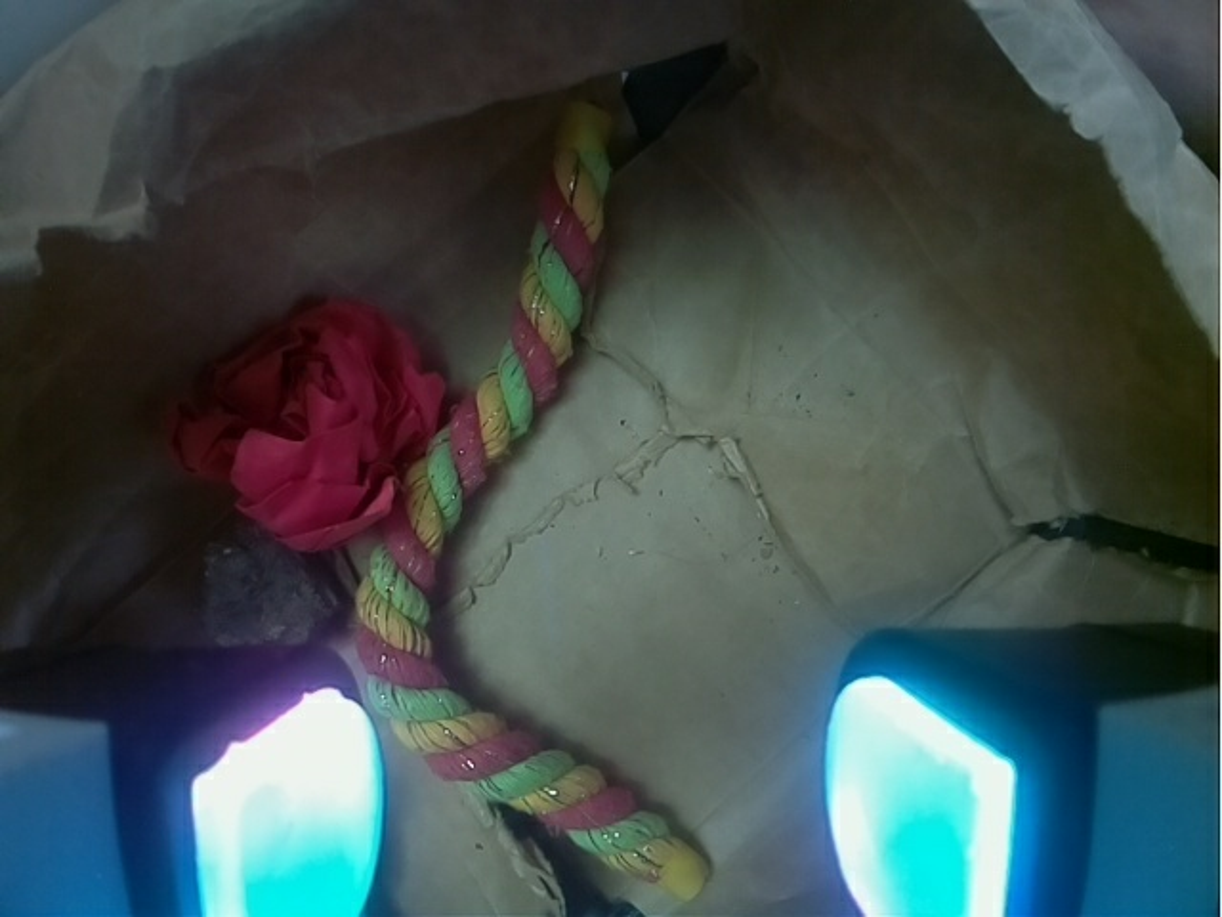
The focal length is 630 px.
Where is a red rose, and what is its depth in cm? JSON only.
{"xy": [306, 419], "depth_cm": 13.2}
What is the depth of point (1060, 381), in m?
0.128
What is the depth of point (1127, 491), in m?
0.121
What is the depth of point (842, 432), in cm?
16.6
